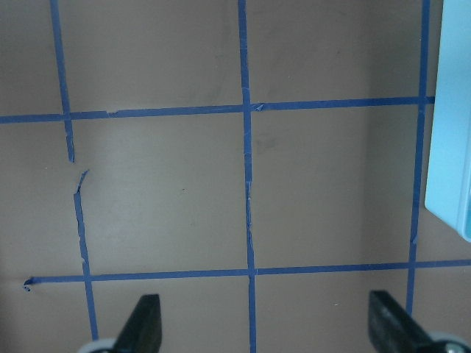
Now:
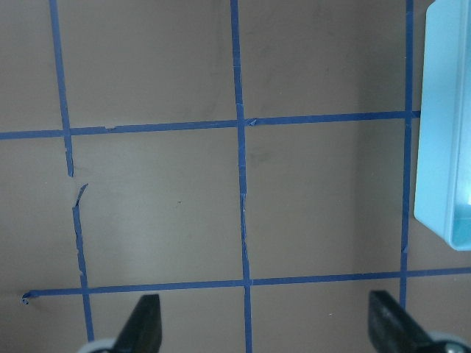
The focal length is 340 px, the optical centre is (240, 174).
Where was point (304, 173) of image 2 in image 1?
[312, 160]
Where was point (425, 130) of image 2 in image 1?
[439, 117]
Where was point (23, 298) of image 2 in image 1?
[25, 285]
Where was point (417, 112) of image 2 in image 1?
[431, 97]
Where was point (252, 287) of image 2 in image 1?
[256, 276]
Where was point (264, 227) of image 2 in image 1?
[270, 216]
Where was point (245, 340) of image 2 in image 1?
[249, 329]
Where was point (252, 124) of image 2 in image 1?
[259, 109]
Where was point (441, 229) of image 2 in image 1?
[453, 220]
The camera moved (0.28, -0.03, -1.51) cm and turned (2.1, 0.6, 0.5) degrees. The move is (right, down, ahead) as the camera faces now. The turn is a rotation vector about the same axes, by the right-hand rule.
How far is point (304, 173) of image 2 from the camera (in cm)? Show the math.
Match in image 1: (312, 160)
Lens distortion: small
Corrected for the turn = (312, 160) rotated by (-2.1, -0.6, -0.5) degrees = (308, 172)
Shift in x = 308 - 304 = 4 px, too small to triangulate
Depth by eye ~ 49.4 cm
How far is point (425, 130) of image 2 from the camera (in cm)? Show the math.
Match in image 1: (439, 117)
Lens distortion: small
Corrected for the turn = (439, 117) rotated by (-2.1, -0.6, -0.5) degrees = (433, 128)
Shift in x = 433 - 425 = 8 px, too small to triangulate
Depth by eye ~ 47.0 cm
